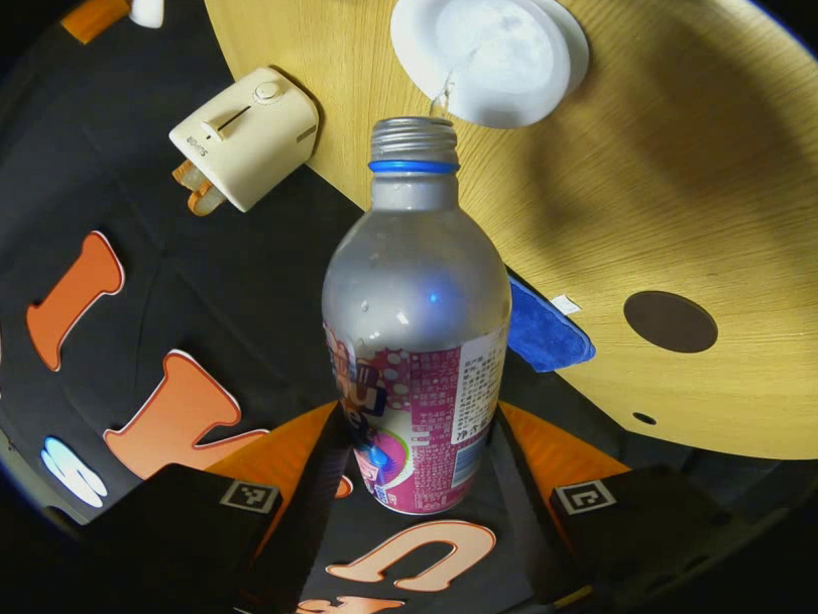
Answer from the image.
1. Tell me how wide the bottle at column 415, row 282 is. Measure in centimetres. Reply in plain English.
In reality, the bottle at column 415, row 282 is 5.6 cm wide.
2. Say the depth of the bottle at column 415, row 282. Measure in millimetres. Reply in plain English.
The distance between the lens and the bottle at column 415, row 282 is 82 mm.
